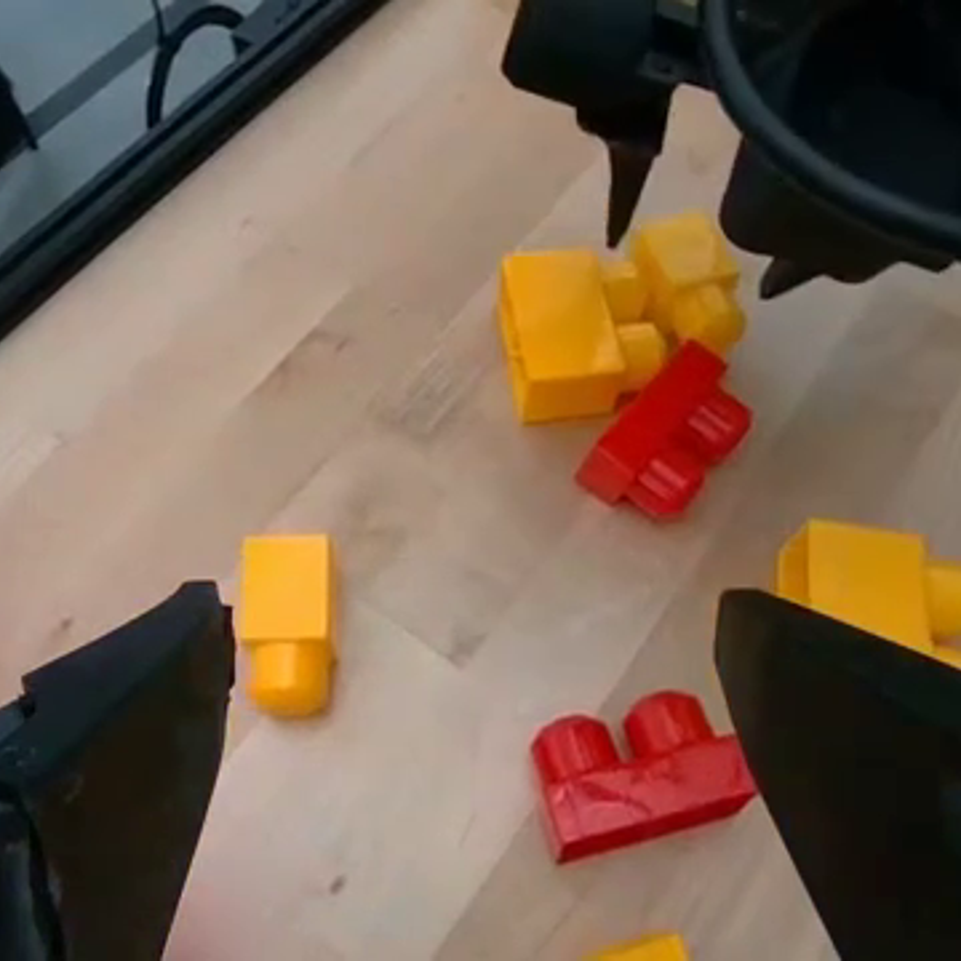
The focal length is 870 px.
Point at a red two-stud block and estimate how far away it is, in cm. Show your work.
Location: (639, 778)
Edges: (625, 716), (658, 837)
Size in the image = √((658 - 625)² + (837 - 716)²) = 125 px
Real size ≈ 3.9 cm
Depth = focal length × real size / size in the image = 870 × 3.9 / 125 = 27.1 cm
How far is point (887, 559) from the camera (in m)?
0.289
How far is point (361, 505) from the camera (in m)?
0.345
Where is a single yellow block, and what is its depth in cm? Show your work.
Location: (284, 615)
Edges: (286, 535), (286, 719)
Size in the image = 719 - 535 = 184 px
Real size ≈ 6.3 cm
Depth = focal length × real size / size in the image = 870 × 6.3 / 184 = 29.8 cm
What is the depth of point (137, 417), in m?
0.369
